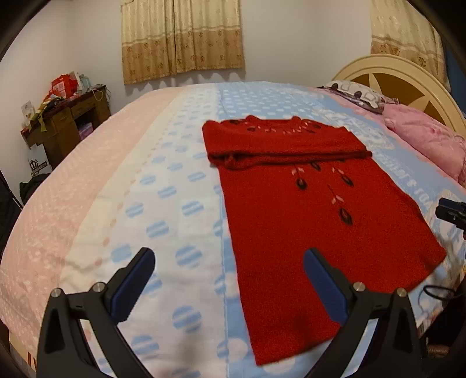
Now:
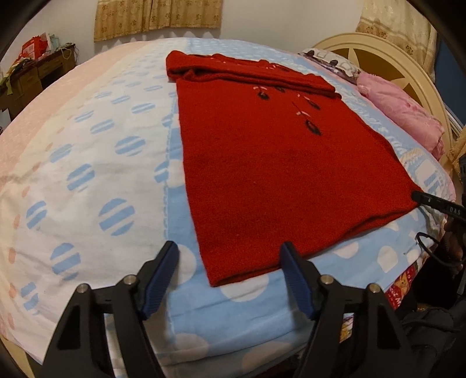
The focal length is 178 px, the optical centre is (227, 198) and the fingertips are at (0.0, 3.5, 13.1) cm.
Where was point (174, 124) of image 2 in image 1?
[225, 234]
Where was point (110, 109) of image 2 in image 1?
[160, 206]
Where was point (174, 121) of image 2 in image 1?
[225, 229]
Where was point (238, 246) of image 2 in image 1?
[278, 338]
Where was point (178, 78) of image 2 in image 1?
[219, 165]
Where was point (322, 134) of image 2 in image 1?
[354, 222]
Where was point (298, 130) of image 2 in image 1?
[333, 226]
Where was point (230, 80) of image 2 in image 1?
[269, 164]
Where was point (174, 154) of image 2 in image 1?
[228, 268]
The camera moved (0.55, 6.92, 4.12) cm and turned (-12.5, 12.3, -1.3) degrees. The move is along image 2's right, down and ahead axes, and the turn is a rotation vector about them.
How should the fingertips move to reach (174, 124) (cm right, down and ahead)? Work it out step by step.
Same point in image 1: (225, 234)
Lens distortion: too large to triangulate
Estimated depth ~ 16.3 cm
Right of the camera ~ -5.4 cm
Down from the camera ~ -7.4 cm
From the fingertips = (right, down, depth) - fingertips = (-5.4, -7.4, 16.3) - (0.0, 3.5, 13.1) = (-5.4, -10.9, 3.2) cm
Between the fingers? no
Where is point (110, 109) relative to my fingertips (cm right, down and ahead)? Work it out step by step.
Same point in image 1: (160, 206)
Lens distortion: too large to triangulate
Estimated depth ~ 16.9 cm
Right of the camera ~ -14.9 cm
Down from the camera ~ -11.3 cm
From the fingertips = (right, down, depth) - fingertips = (-14.9, -11.3, 16.9) - (0.0, 3.5, 13.1) = (-14.9, -14.8, 3.8) cm
Between the fingers? no
